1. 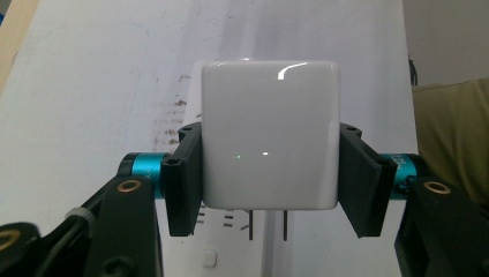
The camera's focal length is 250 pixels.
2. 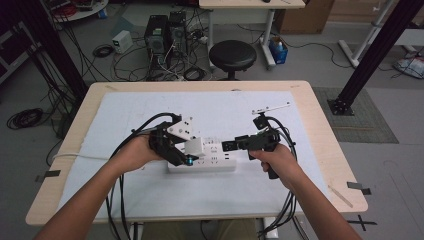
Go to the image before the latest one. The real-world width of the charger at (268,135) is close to 2 inches.
